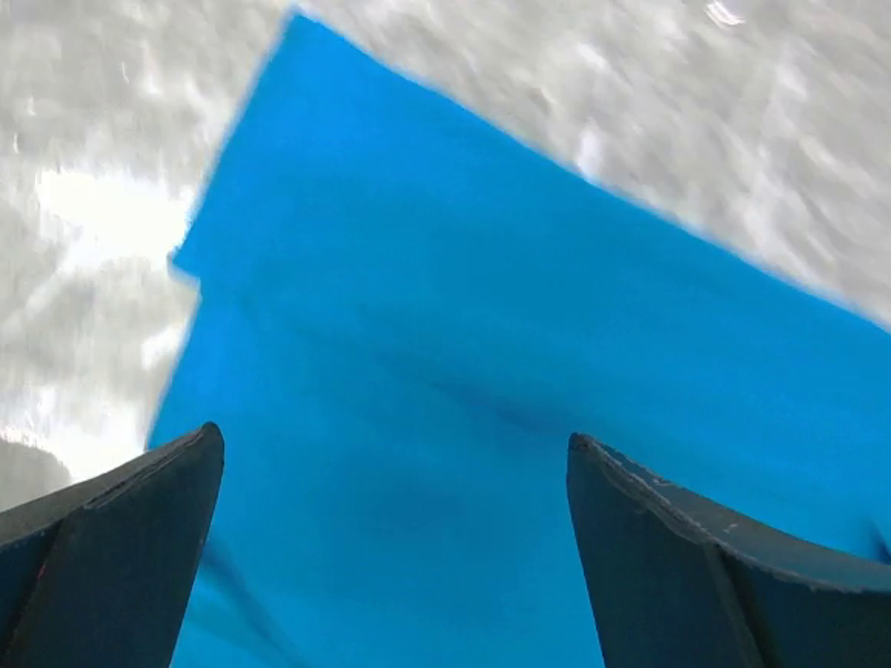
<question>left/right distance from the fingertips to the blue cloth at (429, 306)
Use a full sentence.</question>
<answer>The TCP must translate sideways to align with the blue cloth, by 11 millimetres to the right.</answer>
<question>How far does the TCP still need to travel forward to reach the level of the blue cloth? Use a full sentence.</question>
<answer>In the pointing direction, the distance still to close between the jaws and the blue cloth is 114 millimetres.</answer>
